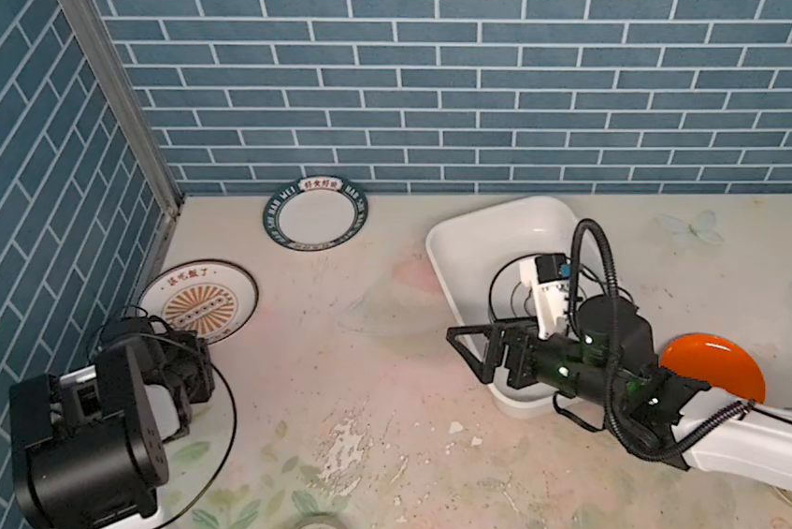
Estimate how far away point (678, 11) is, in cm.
101.2
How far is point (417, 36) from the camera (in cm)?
103.8
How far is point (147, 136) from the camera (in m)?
1.167
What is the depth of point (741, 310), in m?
1.089
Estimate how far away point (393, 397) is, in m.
0.994
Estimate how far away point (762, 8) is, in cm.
101.0
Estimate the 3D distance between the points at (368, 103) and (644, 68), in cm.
44.8
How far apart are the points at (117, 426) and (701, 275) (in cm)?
89.5
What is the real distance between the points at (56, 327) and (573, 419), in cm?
71.3
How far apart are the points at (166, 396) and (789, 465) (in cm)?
61.4
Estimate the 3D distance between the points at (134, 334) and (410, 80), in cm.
56.0
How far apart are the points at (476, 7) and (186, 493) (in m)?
0.778
